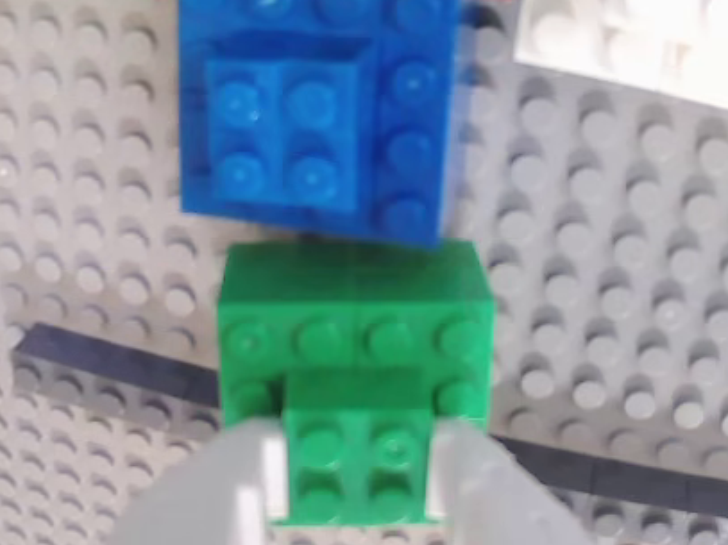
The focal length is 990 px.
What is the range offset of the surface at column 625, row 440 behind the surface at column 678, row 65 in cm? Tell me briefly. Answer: 4.9cm farther.
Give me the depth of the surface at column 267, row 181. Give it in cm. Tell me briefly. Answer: About 10.4cm from the camera.
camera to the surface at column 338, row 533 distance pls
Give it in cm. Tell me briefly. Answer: Close to 17.0cm.
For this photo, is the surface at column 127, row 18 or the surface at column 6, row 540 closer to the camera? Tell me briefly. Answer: Should be the surface at column 127, row 18.
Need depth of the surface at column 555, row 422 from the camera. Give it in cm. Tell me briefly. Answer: About 14.9cm from the camera.
